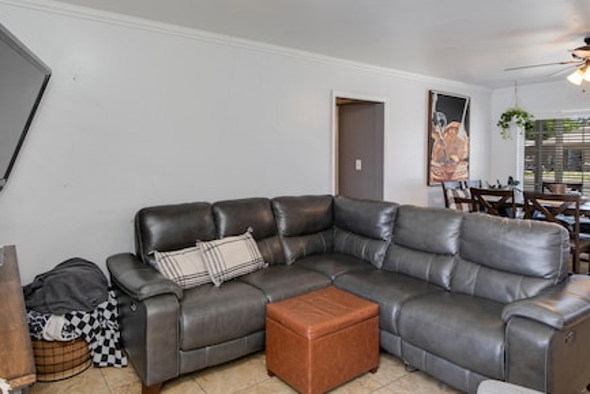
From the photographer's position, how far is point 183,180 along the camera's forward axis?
11.2 ft

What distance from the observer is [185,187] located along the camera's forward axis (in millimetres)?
3425

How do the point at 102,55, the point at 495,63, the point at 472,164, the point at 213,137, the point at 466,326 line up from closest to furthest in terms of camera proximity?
the point at 466,326 < the point at 102,55 < the point at 213,137 < the point at 495,63 < the point at 472,164

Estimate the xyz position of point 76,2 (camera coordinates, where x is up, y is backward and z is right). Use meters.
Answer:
(1.35, -2.63, -1.51)

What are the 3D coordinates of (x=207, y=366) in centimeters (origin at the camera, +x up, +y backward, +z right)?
(-99, -249, -52)

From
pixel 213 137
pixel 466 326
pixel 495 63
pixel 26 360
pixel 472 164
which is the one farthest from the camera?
pixel 472 164

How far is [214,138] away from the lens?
3565 mm

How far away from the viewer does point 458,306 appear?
249 centimetres

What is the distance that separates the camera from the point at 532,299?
2.20m

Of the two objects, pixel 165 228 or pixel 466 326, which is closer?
pixel 466 326

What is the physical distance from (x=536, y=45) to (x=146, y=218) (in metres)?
3.88

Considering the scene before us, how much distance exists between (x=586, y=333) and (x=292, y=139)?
2.77 meters

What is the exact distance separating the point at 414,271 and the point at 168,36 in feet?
8.69

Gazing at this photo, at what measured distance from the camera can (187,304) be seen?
241cm

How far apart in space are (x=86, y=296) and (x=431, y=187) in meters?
4.61

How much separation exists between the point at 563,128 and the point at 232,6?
17.6 feet

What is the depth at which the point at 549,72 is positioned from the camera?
5191mm

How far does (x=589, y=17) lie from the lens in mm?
3125

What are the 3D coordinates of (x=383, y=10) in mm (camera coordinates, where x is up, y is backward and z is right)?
(1372, -2924, 646)

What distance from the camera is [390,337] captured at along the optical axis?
2685 millimetres

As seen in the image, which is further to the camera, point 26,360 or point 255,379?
point 255,379

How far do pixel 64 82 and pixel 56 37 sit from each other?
0.31 metres

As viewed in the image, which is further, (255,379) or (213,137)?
(213,137)
